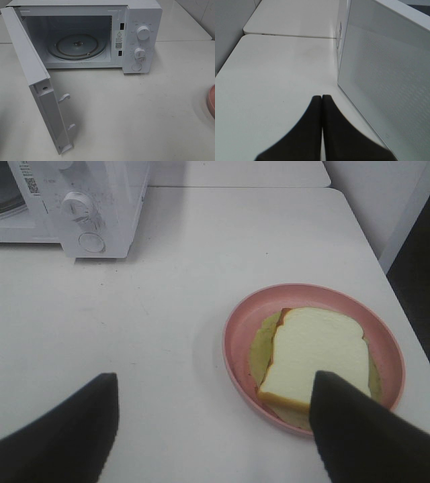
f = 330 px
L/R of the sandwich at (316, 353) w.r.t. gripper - right
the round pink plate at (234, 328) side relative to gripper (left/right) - right
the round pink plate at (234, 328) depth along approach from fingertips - 29.1 centimeters
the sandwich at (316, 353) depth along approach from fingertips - 22.3 centimeters
